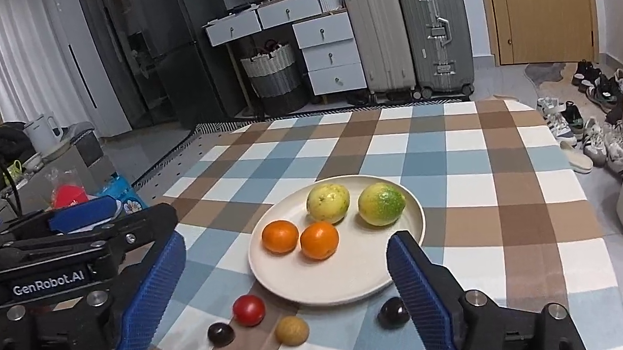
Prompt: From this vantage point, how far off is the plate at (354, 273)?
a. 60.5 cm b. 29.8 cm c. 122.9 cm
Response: b

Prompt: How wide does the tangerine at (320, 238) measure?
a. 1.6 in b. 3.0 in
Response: a

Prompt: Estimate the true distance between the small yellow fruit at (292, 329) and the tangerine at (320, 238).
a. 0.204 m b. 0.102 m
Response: b

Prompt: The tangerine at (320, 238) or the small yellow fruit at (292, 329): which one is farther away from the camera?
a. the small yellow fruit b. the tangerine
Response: b

